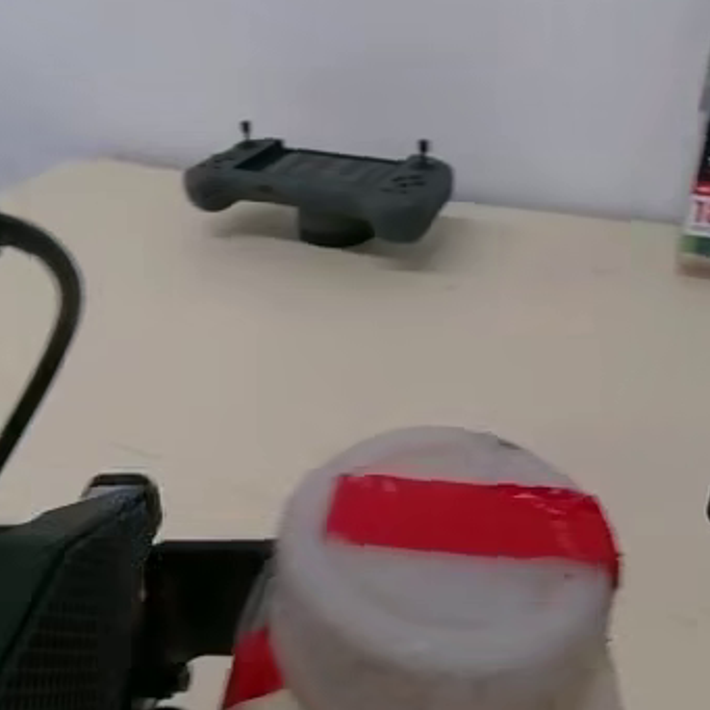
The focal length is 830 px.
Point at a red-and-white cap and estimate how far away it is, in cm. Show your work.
Pixel: (444, 586)
Edge pixels: (275, 575), (605, 635)
Apparent span = √((605 − 275)² + (635 − 575)²) = 335 px
True span ≈ 3.7 cm
Depth = focal length × true span ÷ apparent span = 830 × 3.7 ÷ 335 = 9.2 cm
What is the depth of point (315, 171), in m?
0.618
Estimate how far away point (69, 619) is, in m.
0.076
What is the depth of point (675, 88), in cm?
58.4
